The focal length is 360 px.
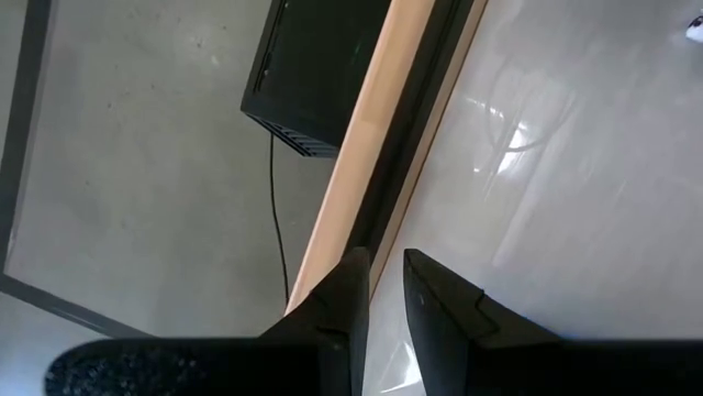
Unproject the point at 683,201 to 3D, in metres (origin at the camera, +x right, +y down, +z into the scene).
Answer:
(0.201, 0.000, 0.215)

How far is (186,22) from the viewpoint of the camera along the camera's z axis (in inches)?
39.86

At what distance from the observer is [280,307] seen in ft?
3.733

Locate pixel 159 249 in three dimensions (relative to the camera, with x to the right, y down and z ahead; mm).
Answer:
(-635, 155, 1152)

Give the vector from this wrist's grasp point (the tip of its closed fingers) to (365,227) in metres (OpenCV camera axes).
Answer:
(-0.004, -0.003, 0.109)

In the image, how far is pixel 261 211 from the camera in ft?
3.574

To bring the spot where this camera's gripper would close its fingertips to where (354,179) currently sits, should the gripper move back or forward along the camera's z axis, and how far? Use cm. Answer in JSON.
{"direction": "forward", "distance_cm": 11.2}

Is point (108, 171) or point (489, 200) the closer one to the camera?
point (489, 200)

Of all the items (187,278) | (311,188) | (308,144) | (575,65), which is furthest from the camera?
(187,278)

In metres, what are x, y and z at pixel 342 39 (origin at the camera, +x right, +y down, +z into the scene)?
(-0.018, -0.233, 0.509)

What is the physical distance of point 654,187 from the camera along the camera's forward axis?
215 millimetres

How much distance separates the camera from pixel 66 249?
1192mm

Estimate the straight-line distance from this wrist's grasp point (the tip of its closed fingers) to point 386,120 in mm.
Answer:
122

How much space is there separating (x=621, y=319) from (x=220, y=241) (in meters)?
1.075

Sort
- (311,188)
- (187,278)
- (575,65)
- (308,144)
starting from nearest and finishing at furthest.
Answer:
(575,65), (308,144), (311,188), (187,278)

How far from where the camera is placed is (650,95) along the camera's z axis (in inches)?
8.09

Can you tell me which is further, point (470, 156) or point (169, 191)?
point (169, 191)

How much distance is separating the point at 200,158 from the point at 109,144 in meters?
0.306

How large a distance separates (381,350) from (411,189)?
4.61 inches

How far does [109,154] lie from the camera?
3.647 ft

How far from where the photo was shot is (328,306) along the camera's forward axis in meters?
0.068

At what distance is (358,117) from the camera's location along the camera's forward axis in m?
0.219

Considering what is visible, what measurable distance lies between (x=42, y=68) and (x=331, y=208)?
134.8cm

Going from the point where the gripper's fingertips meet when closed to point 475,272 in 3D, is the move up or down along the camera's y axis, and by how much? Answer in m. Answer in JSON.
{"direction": "down", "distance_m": 0.028}

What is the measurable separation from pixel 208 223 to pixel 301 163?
362 millimetres

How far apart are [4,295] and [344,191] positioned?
5.405 ft
